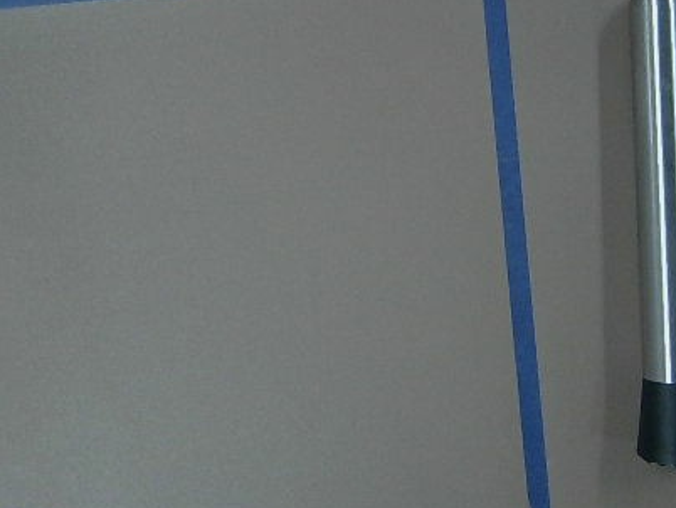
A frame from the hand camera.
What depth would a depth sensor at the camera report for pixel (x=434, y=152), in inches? 13.8 inches
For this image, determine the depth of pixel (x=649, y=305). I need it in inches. 13.2 inches
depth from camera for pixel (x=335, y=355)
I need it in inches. 14.3 inches
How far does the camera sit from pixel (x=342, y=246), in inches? 14.1 inches
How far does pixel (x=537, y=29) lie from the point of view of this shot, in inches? 13.4 inches
